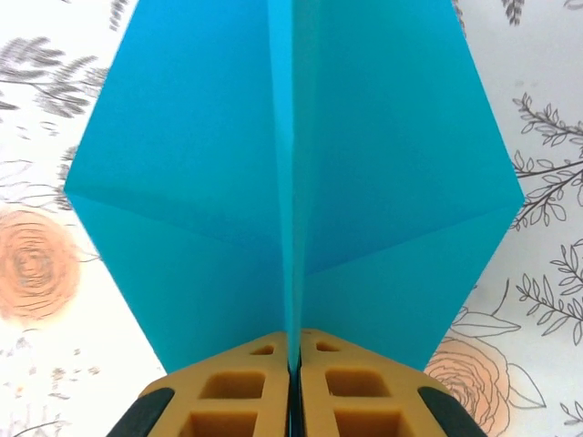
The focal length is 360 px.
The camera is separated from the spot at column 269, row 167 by 8.1 centimeters.
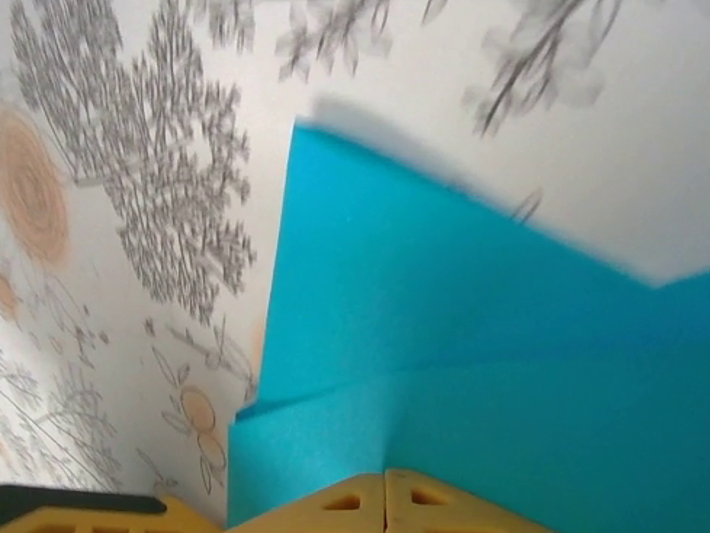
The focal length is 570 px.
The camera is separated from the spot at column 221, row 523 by 13.7 centimeters.
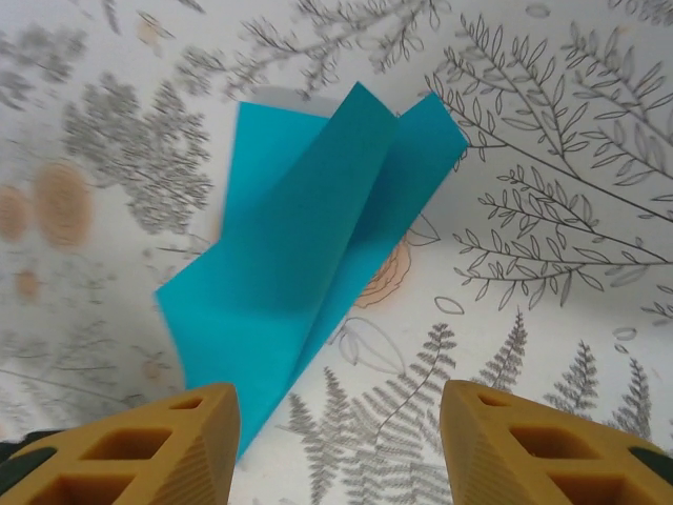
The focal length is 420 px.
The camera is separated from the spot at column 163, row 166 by 16.5 centimeters.
